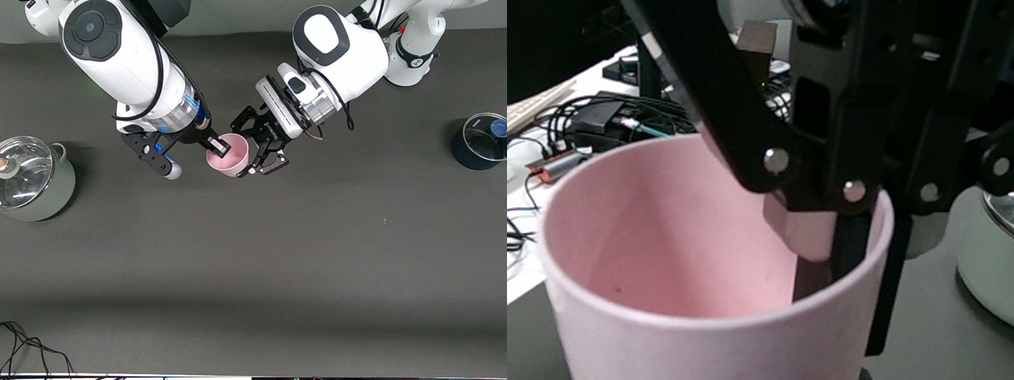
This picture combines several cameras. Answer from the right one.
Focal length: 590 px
checking depth order, the cup at <713, 360> or the point at <972, 291> nearer the camera?
Answer: cup at <713, 360>
What distance is the point at <528, 27> from the camera at, in cm? No need to be exact. Just the number.
Answer: 84
So how far away from us is the point at <660, 97> in this picture, in cm? No need to be exact. Just the number.
Answer: 110
Tell me the distance from the camera to the point at <672, 164>. (Unit: cm) No need to be exact. Just the number.
Answer: 14
Report the depth value at the point at <510, 306>. (Unit: cm) No need to be exact. Just the number.
Answer: 72
In this picture, how far from the camera is the point at <934, 12>, in cm? No need to be exact. Just the number.
Answer: 11
Range to the point at <746, 161>, in cm? No need to be exact. Just the number.
Answer: 11
